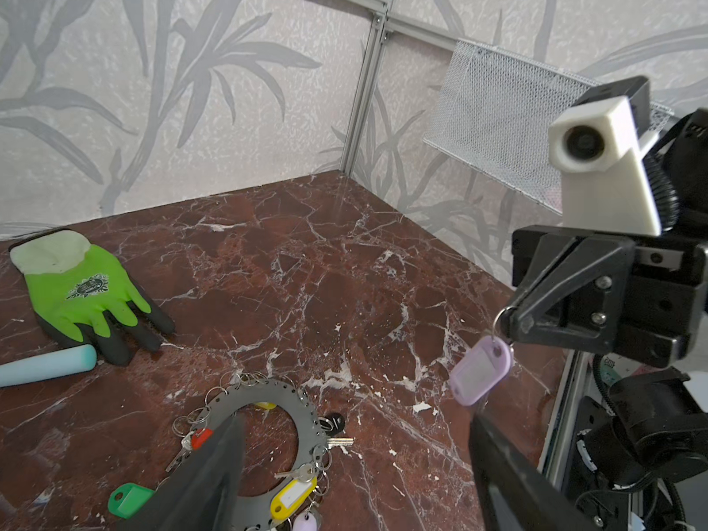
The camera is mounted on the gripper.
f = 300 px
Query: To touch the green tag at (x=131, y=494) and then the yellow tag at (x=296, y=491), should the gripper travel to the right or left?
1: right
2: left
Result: 1
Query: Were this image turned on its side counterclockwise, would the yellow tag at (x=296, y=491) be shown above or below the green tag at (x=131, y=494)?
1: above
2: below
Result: 1
